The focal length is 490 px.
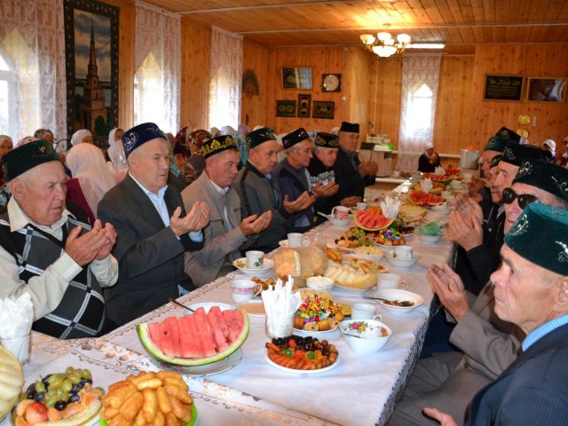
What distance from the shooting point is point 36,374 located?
5.04 feet

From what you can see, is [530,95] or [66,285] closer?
[66,285]

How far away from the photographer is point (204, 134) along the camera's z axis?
26.5 feet

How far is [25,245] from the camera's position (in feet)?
6.89

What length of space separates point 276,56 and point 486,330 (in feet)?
43.0

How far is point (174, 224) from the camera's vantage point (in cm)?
263

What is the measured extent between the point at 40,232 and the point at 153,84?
8094 mm

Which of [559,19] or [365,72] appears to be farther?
[365,72]

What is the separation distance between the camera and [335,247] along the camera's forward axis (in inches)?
132

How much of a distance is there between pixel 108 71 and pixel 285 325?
7904 millimetres

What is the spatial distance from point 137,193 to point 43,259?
2.52ft

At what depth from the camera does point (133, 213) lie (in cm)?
276

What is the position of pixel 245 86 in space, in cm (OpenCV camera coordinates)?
(-104, -340, 1312)

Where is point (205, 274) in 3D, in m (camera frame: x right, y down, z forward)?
(-0.51, 0.40, 3.18)

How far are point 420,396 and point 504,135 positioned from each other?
4.04 meters

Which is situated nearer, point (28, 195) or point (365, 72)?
point (28, 195)

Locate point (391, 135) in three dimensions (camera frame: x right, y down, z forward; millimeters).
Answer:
(3475, -2503, 15709)

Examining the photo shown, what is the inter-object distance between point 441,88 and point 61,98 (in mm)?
11219

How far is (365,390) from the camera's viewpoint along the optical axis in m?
1.56

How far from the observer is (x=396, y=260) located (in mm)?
2993

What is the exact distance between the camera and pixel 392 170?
15412 mm

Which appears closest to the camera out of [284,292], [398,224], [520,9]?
[284,292]

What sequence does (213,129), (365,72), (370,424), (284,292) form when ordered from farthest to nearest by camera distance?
(365,72), (213,129), (284,292), (370,424)
